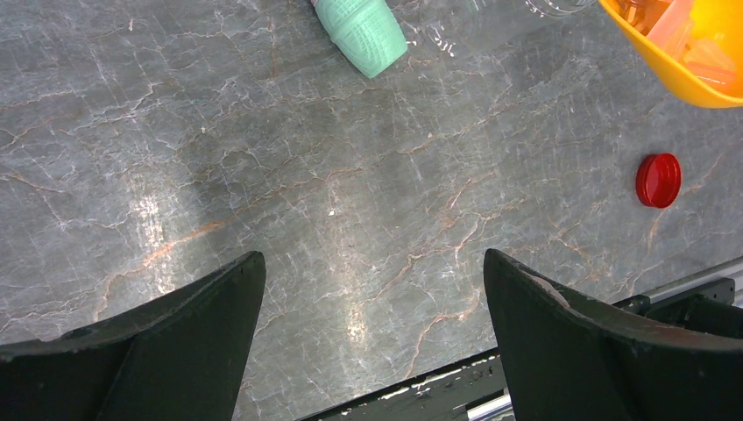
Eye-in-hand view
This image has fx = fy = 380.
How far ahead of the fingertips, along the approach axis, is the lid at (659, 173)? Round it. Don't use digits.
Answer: Twenty-three centimetres
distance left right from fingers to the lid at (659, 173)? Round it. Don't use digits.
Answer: Thirty-three centimetres right
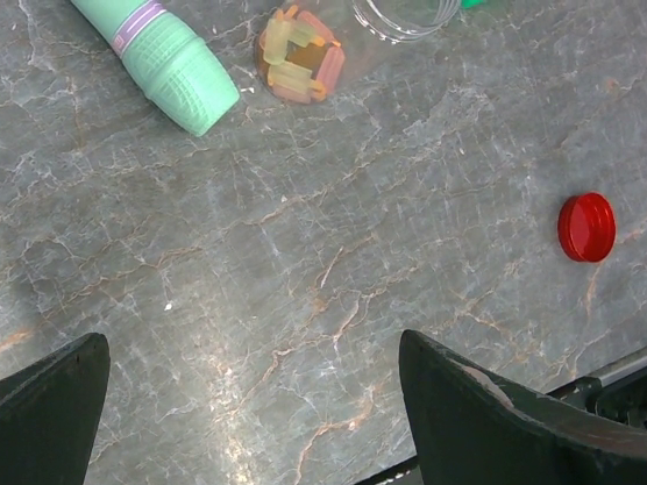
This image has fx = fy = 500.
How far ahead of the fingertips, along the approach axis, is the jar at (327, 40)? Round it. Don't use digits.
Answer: Twenty-five centimetres
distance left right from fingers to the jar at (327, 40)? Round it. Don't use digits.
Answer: Five centimetres right
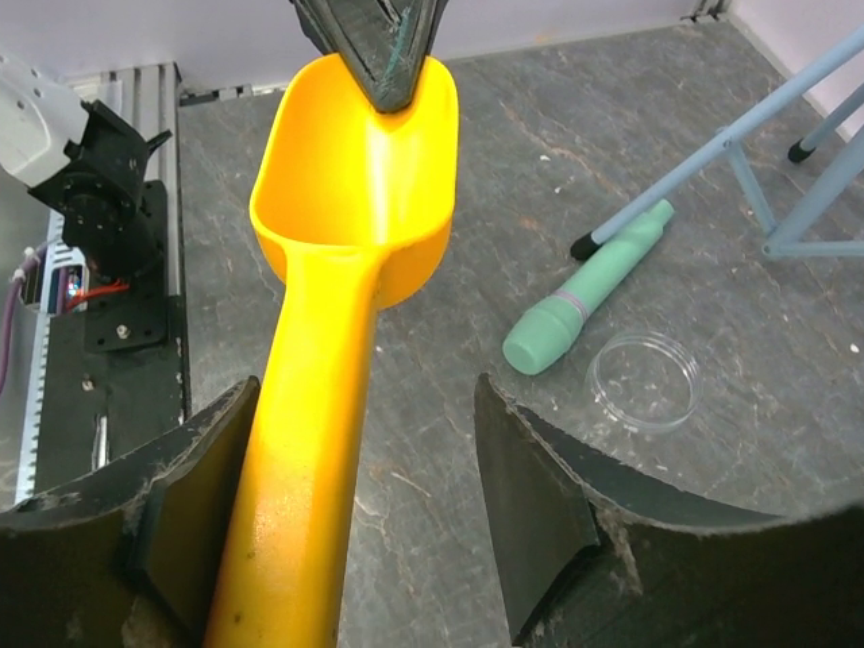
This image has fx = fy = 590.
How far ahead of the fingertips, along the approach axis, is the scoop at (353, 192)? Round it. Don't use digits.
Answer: Eight centimetres
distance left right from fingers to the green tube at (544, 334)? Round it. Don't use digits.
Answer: Thirteen centimetres right
